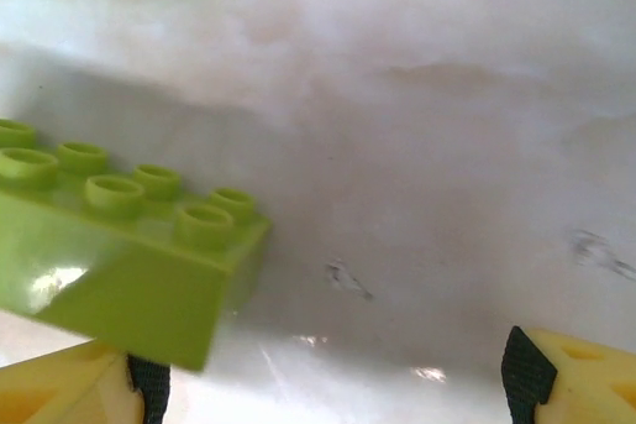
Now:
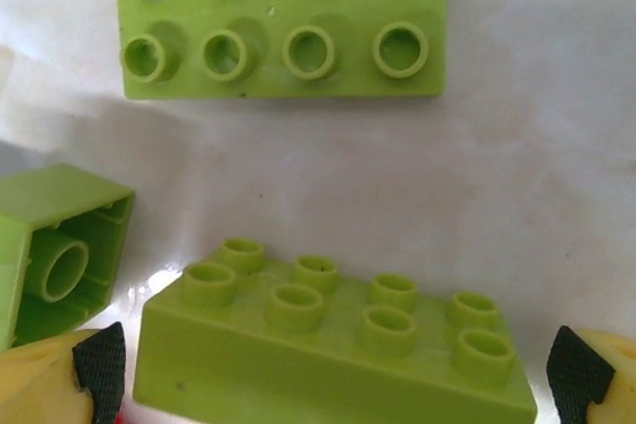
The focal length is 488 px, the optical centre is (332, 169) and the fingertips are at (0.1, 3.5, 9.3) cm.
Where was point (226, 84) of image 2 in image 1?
out of view
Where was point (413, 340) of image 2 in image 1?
[139, 206]
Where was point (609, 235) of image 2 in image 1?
[370, 139]
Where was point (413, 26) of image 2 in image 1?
out of view
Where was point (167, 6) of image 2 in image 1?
out of view
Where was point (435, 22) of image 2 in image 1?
out of view
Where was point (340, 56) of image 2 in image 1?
out of view
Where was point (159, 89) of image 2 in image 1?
out of view
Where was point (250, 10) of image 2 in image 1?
out of view
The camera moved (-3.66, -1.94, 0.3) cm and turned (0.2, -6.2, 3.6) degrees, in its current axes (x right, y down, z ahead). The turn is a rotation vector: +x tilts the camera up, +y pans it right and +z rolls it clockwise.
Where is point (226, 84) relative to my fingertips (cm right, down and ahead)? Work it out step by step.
Match in image 1: out of view, so can't triangulate
Depth by eye ≈ 9.3 cm
Right of the camera = (x - centre x) · depth / focal length = (226 - 332) · 9.3 / 488 = -2.0 cm
Down from the camera = (y - centre y) · depth / focal length = (84 - 169) · 9.3 / 488 = -1.6 cm
Offset = (right, down, depth) - fingertips = (-2.0, -1.6, 9.3) - (0.1, 3.5, 9.3) = (-2.1, -5.1, 0.0) cm
Between the fingers? no
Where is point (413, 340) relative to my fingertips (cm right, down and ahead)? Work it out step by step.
Match in image 1: (139, 206)
Lens distortion: small
With the camera's turn undone = (139, 206) rotated by (-0.2, 6.2, -3.6) degrees = (200, 216)
Parallax in x = 200 - 413 = -213 px
Pixels from centre = 200 - 332 = -132 px
Depth = (focal length · move right - pixels from centre · move ahead) / parallax = (488 · (-3.66) - (-132) · 0.3) / (-213) = (-1786.08 - (-39.6)) / (-213) = -1746.48 / (-213) = 8.2 cm
Right of the camera = (x - centre x) · depth / focal length = (413 - 332) · 8.2 / 488 = 1.4 cm
Down from the camera = (y - centre y) · depth / focal length = (340 - 169) · 8.2 / 488 = 2.9 cm
Offset = (right, down, depth) - fingertips = (1.4, 2.9, 8.2) - (0.1, 3.5, 9.3) = (1.3, -0.6, -1.1) cm
Between the fingers? maybe
